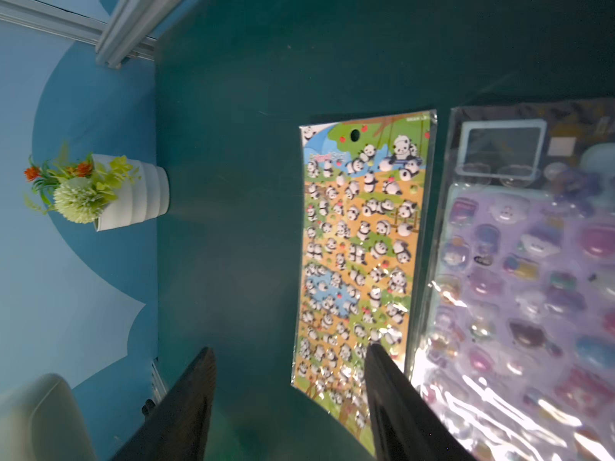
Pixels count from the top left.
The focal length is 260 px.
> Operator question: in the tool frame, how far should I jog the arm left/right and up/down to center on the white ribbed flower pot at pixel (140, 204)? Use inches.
left 10.0 in, down 3.5 in
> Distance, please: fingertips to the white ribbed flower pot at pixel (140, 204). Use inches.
17.7 in
